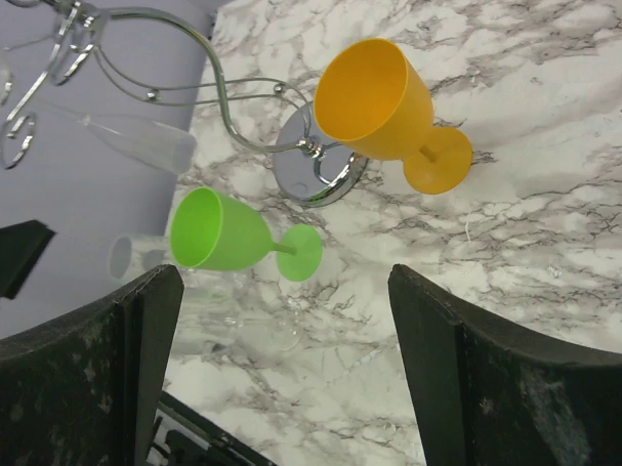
Forward distance along the gripper's axis, fingertips to the green cup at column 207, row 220? A rough figure will do.
Answer: 202 mm
Checking alignment with the green cup: does the arm go left or right?
Answer: Left
